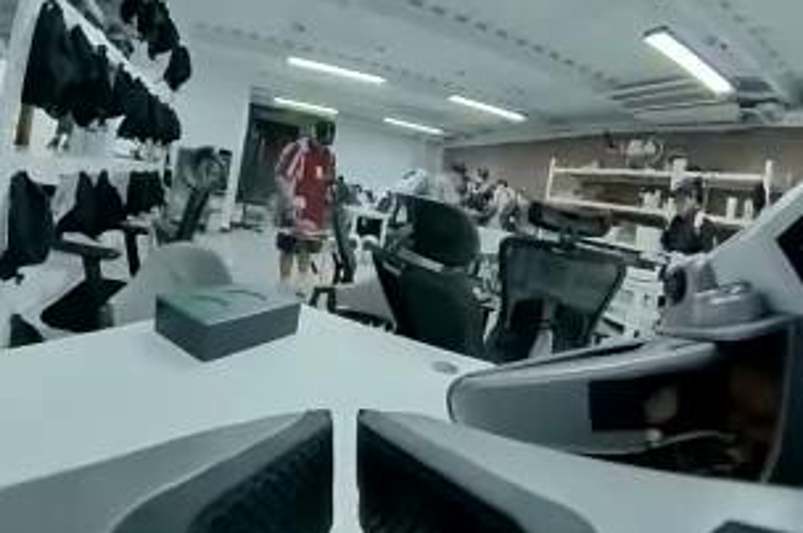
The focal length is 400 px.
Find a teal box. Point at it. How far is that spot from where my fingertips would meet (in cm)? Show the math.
Where the fingertips would meet: pixel (375, 396), depth: about 11.0 cm
Teal box: pixel (228, 317), depth: about 65.5 cm
Forward = object depth - fingertip depth = 65.5 - 11.0 = 54.5 cm
Right of the fingertips: about -21.2 cm
Down from the fingertips: about 12.7 cm
Total distance = sqrt(forward^2 + right^2 + down^2) = sqrt(54.5^2 + (-21.2)^2 + 12.7^2) = 59.8 cm
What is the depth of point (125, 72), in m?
1.417
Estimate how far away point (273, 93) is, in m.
4.829
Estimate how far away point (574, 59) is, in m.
3.960
